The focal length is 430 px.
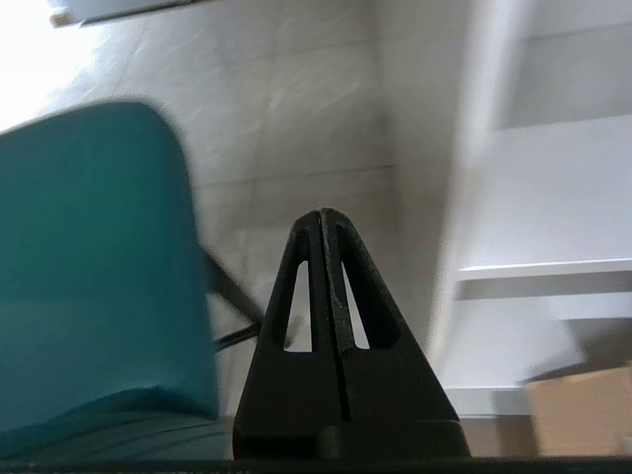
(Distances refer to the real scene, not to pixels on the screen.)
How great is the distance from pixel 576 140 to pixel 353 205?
61.2cm

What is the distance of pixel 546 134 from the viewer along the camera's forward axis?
455 mm

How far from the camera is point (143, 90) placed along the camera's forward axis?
1537 mm

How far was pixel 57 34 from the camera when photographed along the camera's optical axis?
193.8 cm

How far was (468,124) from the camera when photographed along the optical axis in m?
0.240

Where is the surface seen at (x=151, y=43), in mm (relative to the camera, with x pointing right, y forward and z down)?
(-690, 1738, -810)

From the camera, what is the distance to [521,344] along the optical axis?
67.8 cm

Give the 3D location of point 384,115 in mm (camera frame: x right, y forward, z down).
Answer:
(190, 1207, -339)

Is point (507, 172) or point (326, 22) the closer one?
point (507, 172)

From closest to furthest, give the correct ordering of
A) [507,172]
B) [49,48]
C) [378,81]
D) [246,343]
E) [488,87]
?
[488,87]
[507,172]
[246,343]
[378,81]
[49,48]

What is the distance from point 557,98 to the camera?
0.484 metres

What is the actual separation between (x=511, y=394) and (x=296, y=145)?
79.8 centimetres

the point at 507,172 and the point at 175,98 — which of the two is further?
the point at 175,98

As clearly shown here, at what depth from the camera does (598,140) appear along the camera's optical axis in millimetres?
440

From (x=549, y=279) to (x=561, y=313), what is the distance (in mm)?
63

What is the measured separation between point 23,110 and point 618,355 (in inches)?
78.71

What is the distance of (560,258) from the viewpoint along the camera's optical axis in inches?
14.52

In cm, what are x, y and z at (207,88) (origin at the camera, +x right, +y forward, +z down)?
(-38.0, 146.7, -51.8)

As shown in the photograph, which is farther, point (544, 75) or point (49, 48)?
point (49, 48)

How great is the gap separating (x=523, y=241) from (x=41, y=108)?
1.831 m

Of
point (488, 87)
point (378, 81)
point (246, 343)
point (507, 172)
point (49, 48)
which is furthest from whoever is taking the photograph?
point (49, 48)

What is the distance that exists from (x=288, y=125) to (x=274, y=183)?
234 millimetres

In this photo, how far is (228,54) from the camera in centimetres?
156.9
